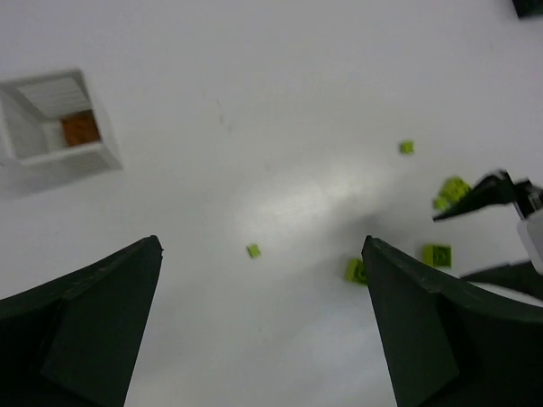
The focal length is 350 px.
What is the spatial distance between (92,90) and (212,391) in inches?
14.02

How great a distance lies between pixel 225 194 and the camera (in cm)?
45.1

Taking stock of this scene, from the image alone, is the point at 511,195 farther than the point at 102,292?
Yes

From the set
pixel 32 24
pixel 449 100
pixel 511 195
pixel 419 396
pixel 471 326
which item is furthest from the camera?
pixel 449 100

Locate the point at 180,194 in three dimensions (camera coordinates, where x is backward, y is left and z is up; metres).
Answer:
(-0.439, 0.113, 0.011)

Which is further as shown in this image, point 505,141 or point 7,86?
point 505,141

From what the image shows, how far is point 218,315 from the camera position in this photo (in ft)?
1.408

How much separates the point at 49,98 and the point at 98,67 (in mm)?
99

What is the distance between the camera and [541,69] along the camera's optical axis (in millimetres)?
599

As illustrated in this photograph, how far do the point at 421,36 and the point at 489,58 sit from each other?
0.129m

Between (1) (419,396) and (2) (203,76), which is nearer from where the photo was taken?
(1) (419,396)

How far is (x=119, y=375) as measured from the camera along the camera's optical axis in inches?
4.42

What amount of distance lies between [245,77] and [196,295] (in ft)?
0.959

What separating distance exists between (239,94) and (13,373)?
44.3cm

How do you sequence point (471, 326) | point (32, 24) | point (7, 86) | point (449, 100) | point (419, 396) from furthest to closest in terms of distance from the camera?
point (449, 100), point (32, 24), point (7, 86), point (419, 396), point (471, 326)

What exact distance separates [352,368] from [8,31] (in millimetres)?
596

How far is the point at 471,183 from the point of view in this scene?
0.535 metres

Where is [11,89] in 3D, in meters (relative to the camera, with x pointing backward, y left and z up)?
(-0.329, 0.243, 0.106)

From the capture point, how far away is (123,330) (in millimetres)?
115

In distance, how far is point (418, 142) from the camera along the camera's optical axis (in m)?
0.524

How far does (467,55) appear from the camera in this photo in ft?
1.864

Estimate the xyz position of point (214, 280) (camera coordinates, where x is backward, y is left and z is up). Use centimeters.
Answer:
(-43.4, 6.9, -9.4)

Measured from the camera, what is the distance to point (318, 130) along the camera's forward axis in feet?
1.613
